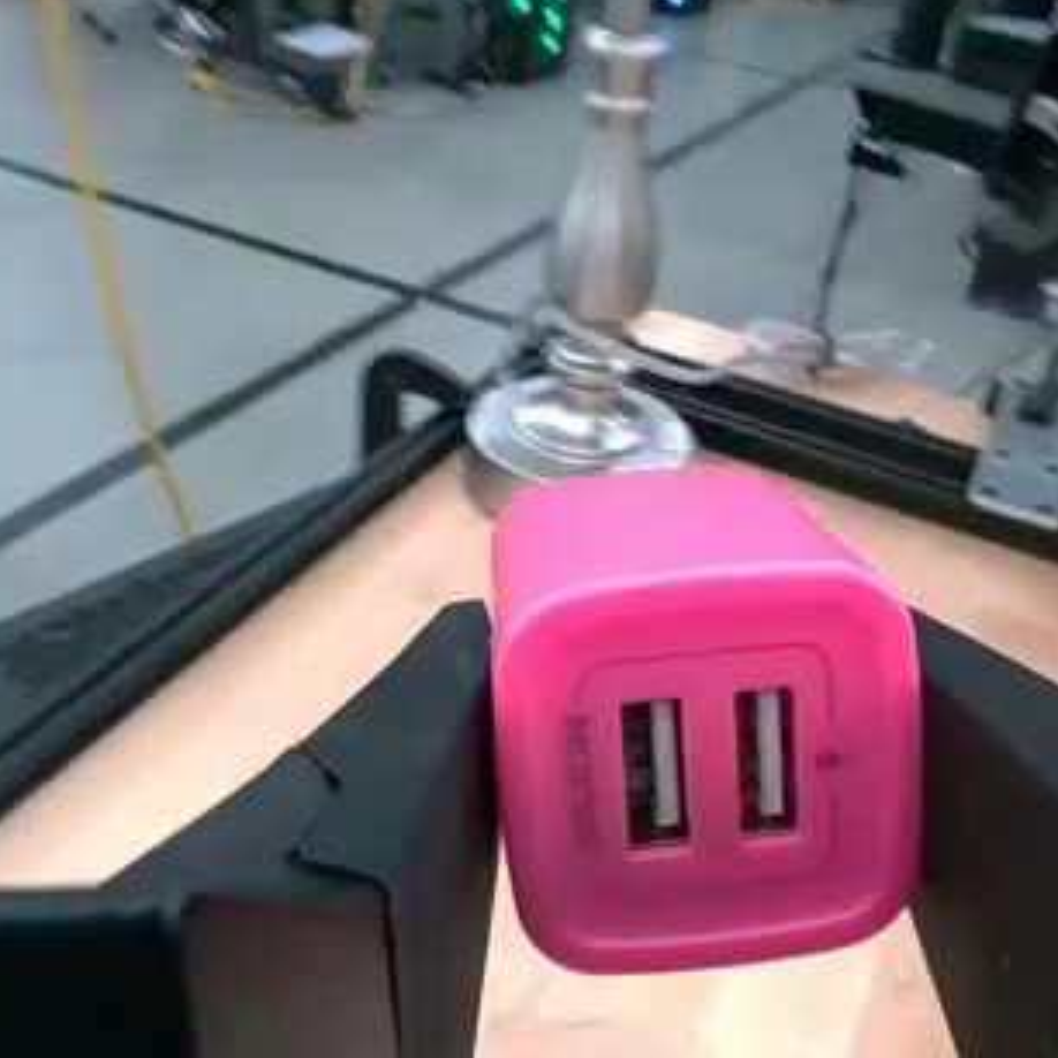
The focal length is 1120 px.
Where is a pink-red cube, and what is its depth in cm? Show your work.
Position in the image: (703, 727)
Opposite edges: (494, 726), (919, 713)
Size in the image = sqrt((919 - 494)**2 + (726 - 713)**2) = 425 px
Real size ~ 3.2 cm
Depth = focal length * real size / size in the image = 1120 * 3.2 / 425 = 8.4 cm
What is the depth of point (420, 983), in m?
0.068
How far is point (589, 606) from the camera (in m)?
0.082
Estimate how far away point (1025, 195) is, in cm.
38.5
